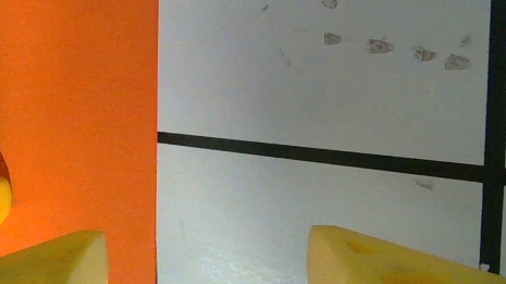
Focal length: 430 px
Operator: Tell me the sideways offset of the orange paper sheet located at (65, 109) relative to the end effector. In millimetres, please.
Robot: left: 53
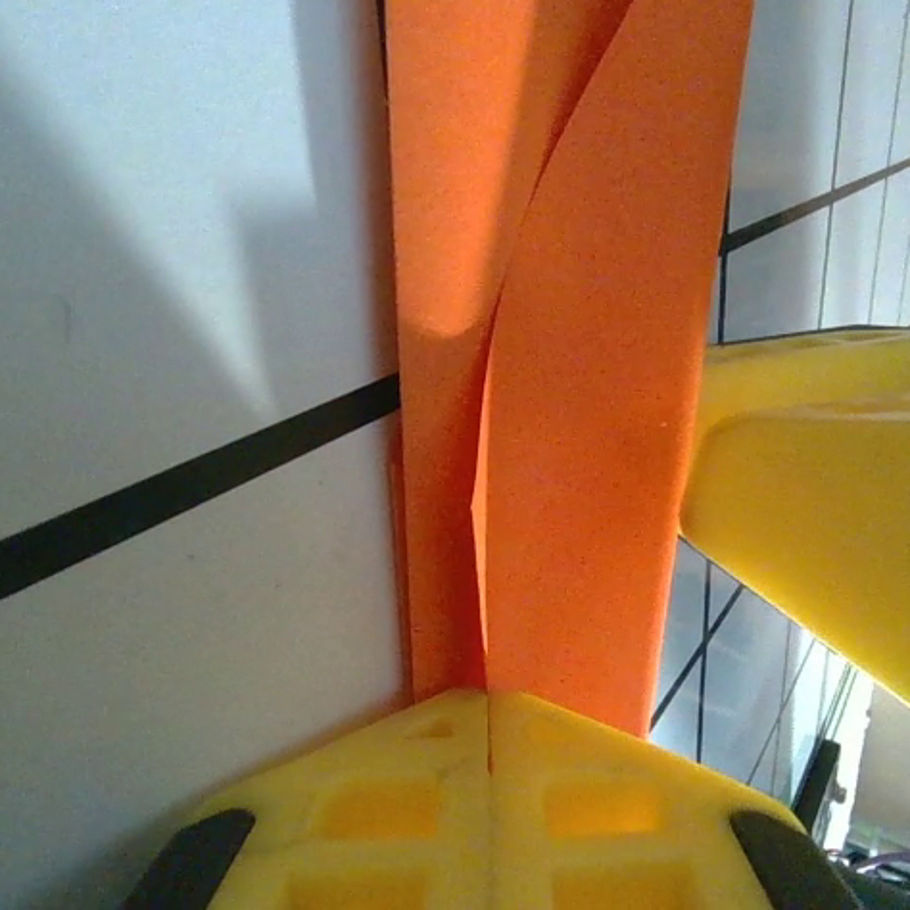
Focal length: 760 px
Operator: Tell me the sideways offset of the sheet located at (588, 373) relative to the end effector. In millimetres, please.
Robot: right: 12
